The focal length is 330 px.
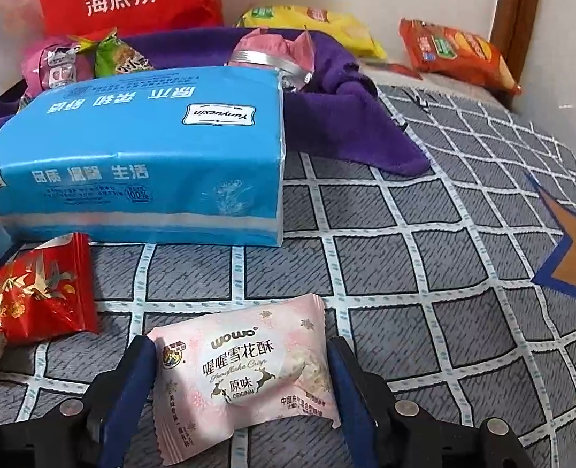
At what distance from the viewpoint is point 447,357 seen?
0.397 feet

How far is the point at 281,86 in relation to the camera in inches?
5.81

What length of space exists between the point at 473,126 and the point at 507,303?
0.654 feet

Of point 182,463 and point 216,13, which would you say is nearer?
point 182,463

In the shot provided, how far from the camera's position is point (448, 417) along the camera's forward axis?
0.329ft

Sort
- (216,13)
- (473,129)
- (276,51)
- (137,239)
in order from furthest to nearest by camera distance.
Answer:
(216,13) → (473,129) → (276,51) → (137,239)

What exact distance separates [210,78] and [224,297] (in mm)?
102

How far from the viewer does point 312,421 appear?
0.100 meters

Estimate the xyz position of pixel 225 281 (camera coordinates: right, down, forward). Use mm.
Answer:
(-26, 20, 138)

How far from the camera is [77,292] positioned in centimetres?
11.5

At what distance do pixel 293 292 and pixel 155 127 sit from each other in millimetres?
88

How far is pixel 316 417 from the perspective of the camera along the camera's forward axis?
101mm

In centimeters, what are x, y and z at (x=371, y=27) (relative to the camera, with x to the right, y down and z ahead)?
(14.3, -32.5, 43.6)

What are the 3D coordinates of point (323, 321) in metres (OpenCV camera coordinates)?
(0.014, 0.032, 0.117)

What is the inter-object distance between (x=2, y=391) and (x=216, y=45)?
370 millimetres

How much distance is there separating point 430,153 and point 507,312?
12.3cm

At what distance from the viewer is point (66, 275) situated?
0.378 feet

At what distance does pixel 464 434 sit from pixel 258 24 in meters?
0.410

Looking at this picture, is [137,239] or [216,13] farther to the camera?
[216,13]

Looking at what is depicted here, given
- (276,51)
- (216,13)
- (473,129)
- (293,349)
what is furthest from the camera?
(216,13)

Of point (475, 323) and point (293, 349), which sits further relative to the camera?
point (475, 323)

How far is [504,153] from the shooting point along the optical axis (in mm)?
244

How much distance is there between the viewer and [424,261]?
0.154 m
